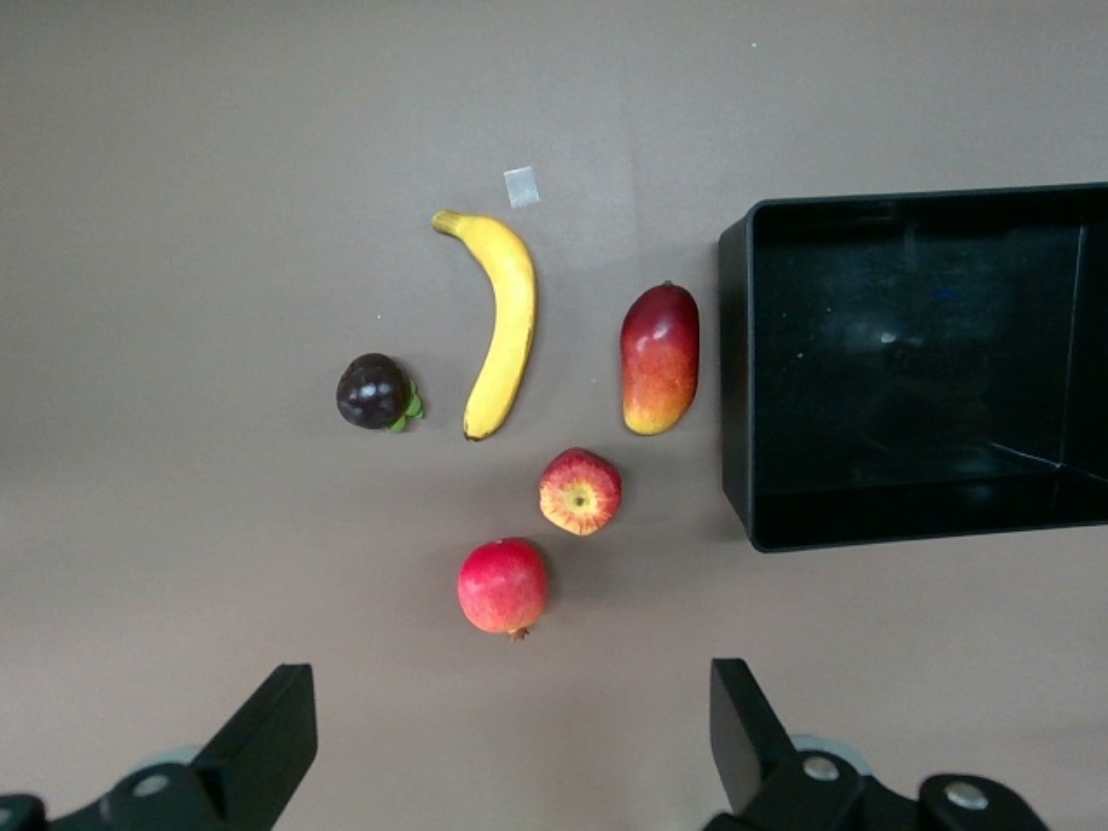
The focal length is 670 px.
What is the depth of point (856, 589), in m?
0.61
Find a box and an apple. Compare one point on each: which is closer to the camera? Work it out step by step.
Box: pixel (745, 383), depth ~ 49.1 cm
Apple: pixel (580, 490), depth ~ 54.1 cm
Depths: 49.1 < 54.1
Closer to the camera: box
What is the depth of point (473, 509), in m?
0.61
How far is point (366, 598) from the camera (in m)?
0.63
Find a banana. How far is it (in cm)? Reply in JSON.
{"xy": [499, 319], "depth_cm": 54.4}
